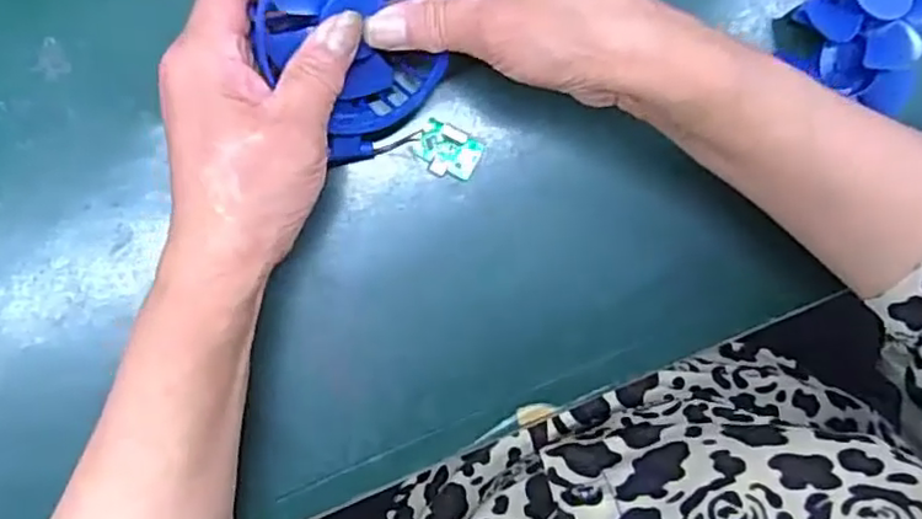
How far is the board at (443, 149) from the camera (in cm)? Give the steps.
Opposite edges: (417, 134), (476, 167)
True size ~ 3.3 cm
Size in pixels = sqrt((476 - 417)**2 + (167 - 134)**2) = 68 px
Focal length ~ 740 px
Depth = focal length * true size / size in pixels = 740 * 3.3 / 68 = 35.9 cm
